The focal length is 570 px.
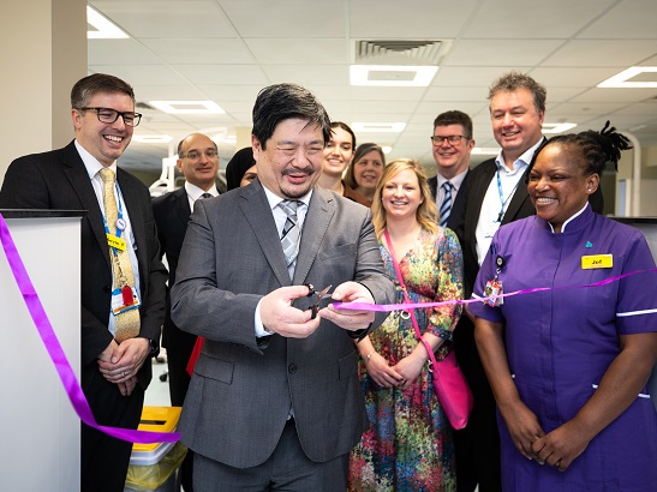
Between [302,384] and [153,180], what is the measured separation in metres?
20.3

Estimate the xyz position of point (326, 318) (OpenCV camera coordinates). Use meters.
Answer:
(-0.01, 0.20, 1.55)

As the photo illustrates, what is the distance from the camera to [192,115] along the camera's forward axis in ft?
30.0

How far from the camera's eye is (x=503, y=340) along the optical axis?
205 centimetres

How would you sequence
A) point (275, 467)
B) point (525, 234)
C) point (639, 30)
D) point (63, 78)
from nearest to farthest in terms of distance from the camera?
point (275, 467), point (525, 234), point (63, 78), point (639, 30)

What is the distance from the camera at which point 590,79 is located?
666cm

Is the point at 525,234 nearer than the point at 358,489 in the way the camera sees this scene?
Yes

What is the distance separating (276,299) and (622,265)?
3.61ft

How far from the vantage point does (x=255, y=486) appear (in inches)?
61.6

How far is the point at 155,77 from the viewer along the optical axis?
22.0 ft

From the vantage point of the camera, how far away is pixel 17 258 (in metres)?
1.32

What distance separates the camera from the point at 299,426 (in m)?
1.54

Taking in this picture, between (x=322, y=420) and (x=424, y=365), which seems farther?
(x=424, y=365)

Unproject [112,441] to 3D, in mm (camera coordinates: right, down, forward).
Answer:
(-728, 658, 1932)

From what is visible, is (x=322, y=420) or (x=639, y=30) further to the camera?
(x=639, y=30)

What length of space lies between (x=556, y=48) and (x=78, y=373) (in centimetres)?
527

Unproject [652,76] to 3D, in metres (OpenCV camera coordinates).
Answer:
(3.72, -1.95, 6.51)

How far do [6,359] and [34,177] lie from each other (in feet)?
2.40

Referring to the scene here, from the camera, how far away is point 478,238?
2570mm

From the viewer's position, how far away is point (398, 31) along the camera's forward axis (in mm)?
4974

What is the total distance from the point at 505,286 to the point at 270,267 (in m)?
0.85

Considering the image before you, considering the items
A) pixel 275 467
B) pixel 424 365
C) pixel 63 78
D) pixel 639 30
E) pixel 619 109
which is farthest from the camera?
pixel 619 109

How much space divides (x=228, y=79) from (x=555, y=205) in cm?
559
